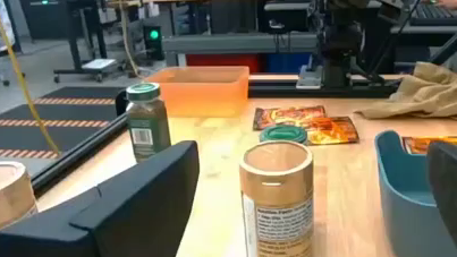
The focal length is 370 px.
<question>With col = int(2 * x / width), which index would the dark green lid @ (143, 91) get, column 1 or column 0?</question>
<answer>column 0</answer>
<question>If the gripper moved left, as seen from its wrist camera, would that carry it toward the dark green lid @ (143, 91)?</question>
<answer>yes</answer>
